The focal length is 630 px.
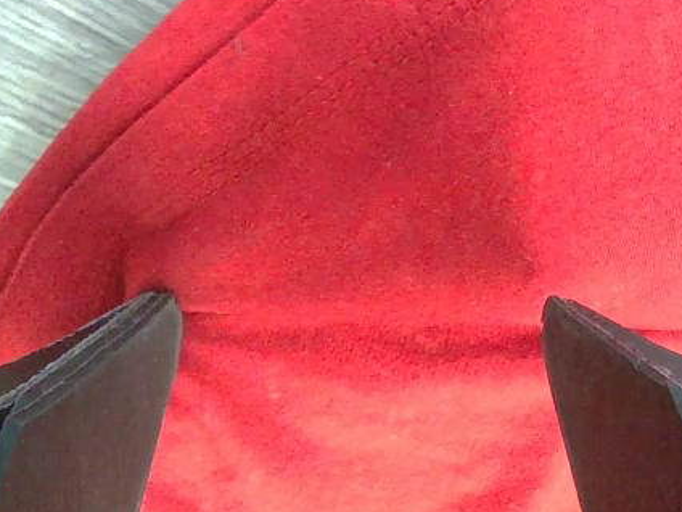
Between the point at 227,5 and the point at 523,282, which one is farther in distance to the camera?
the point at 523,282

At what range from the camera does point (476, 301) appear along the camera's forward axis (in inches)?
6.59

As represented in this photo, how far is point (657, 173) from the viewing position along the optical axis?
0.163 m

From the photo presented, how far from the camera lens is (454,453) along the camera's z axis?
19.8 centimetres

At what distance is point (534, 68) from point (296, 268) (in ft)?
0.242

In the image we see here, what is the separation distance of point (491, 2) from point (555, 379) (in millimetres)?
86

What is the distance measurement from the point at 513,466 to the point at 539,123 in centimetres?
11.5

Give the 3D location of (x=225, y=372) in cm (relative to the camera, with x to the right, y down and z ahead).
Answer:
(-2.9, 3.0, 16.4)

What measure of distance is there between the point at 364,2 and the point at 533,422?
0.137m

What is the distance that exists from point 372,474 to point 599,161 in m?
0.112

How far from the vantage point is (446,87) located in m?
0.145

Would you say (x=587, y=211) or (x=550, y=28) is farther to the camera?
(x=587, y=211)

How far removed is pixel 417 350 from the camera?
0.574 feet

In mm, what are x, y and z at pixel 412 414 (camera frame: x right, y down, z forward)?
(21, 46, 185)

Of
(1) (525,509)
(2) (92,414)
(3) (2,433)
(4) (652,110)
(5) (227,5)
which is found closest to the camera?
(3) (2,433)

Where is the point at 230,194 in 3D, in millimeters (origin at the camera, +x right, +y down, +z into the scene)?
(-25, -14, 144)

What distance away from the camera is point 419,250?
6.20 inches

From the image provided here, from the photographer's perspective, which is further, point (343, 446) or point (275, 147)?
point (343, 446)

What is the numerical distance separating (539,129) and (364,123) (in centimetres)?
4.4

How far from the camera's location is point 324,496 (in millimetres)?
191

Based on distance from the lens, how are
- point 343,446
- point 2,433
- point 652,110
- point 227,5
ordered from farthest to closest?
point 343,446 → point 652,110 → point 227,5 → point 2,433

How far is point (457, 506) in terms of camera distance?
0.209 metres

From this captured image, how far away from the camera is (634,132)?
0.157 metres
